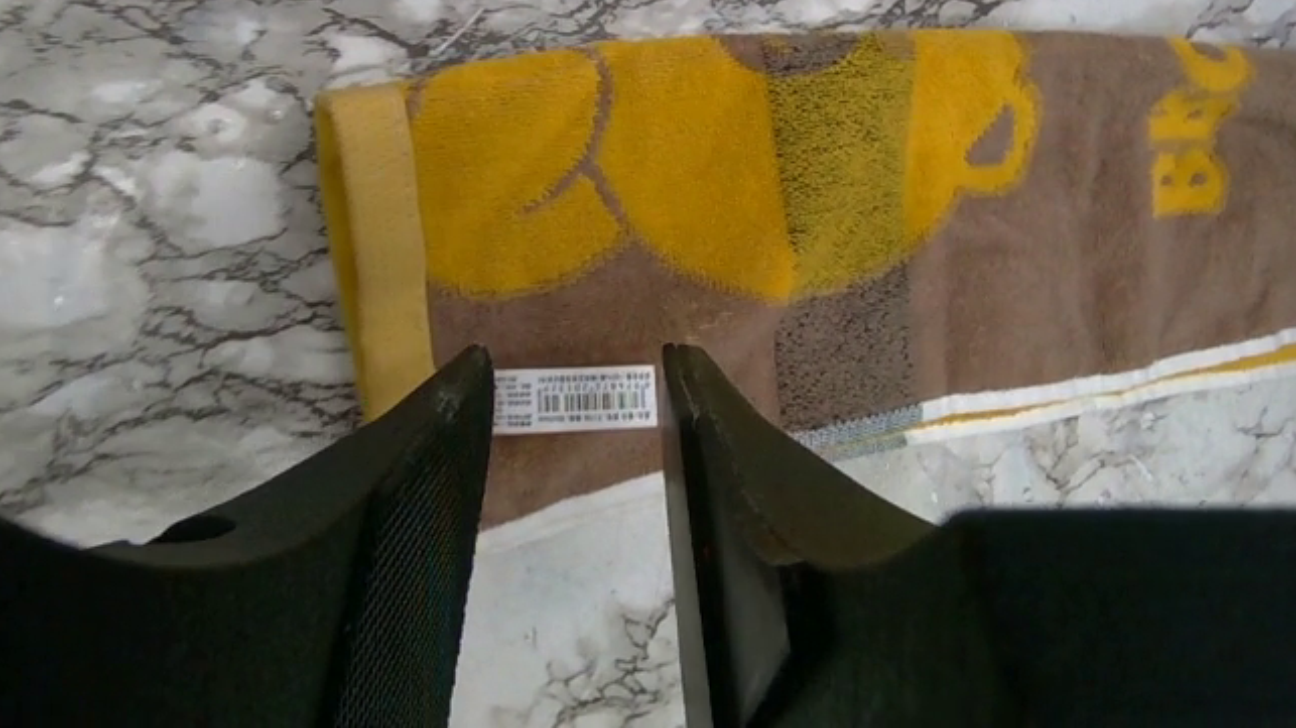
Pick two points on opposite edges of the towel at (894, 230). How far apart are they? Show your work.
Real span ≈ 12.4 cm
Edge pixels: (888, 30), (902, 440)
Span in the image = √((902 − 888)² + (440 − 30)²) = 410 px
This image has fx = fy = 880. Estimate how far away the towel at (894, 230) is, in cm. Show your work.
Depth = focal length × real span / span in the image = 880 × 12.4 / 410 = 26.6 cm
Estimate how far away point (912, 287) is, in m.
0.265
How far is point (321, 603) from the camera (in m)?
0.064
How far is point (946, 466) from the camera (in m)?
0.288
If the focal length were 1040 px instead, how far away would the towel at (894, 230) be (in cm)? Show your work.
Depth = focal length × real span / span in the image = 1040 × 12.4 / 410 = 31.5 cm
